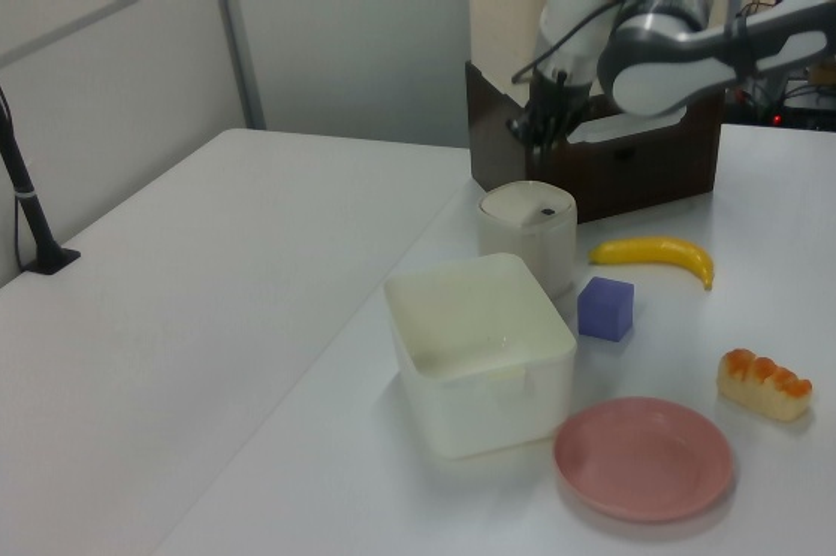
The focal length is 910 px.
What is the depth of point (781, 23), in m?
0.860
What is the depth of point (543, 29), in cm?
103.6
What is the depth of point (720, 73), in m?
0.909
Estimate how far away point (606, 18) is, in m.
0.987
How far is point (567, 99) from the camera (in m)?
1.102
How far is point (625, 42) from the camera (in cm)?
92.8
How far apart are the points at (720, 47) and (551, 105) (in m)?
0.268
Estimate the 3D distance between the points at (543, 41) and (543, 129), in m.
0.150
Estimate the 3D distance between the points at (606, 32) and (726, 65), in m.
0.170
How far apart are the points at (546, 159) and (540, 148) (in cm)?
2.7
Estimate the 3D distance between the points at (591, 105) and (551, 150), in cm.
8.0
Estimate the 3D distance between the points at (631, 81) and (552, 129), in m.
0.253
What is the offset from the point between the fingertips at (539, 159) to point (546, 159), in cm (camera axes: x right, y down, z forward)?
0.9, 0.3, -1.3
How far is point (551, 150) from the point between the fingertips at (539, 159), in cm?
3.1
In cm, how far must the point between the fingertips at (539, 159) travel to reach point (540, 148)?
3.6
